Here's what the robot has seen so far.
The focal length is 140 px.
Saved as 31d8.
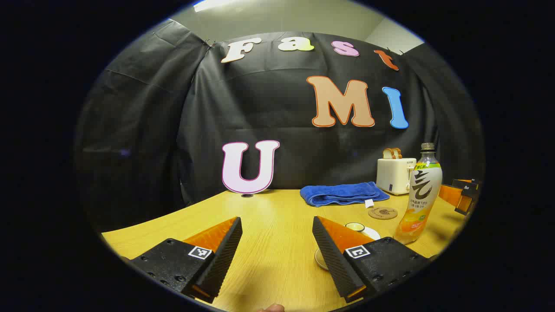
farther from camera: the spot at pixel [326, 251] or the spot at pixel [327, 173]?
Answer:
The spot at pixel [327, 173].
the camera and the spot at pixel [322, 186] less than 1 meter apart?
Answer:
Yes.
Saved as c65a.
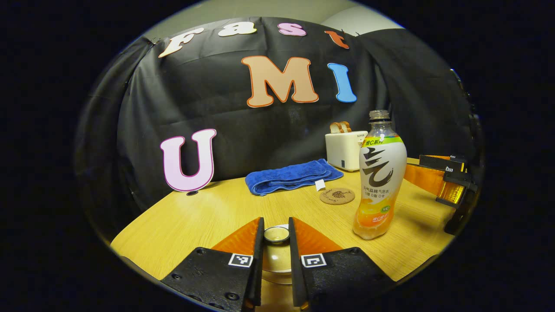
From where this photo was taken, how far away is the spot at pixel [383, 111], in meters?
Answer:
0.128 meters.
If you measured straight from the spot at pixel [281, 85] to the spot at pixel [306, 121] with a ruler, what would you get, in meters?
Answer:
0.255 meters.
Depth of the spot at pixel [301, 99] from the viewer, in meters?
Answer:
0.657 meters.
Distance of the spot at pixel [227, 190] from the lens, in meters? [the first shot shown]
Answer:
0.718 meters.
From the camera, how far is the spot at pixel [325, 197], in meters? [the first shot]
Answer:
0.473 meters.
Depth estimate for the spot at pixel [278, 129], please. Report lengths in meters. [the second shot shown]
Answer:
0.681 meters.
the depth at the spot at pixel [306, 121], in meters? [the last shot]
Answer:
0.705 meters.
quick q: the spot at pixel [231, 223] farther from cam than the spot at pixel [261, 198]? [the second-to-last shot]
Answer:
No.
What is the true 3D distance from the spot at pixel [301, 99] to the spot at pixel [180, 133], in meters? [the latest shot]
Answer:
0.673 meters.
